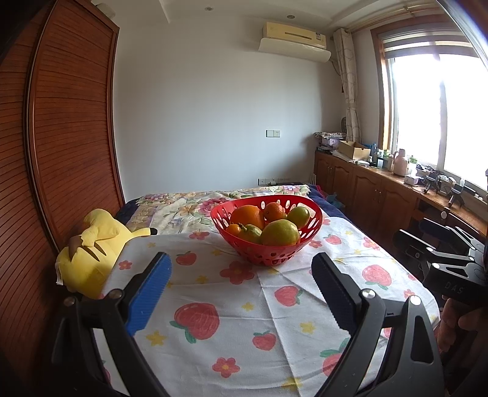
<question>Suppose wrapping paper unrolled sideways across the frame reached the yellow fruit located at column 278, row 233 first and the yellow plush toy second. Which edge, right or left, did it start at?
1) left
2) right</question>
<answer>2)</answer>
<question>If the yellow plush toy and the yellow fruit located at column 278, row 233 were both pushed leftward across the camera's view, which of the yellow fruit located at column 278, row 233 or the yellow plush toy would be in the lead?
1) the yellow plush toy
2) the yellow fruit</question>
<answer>1)</answer>
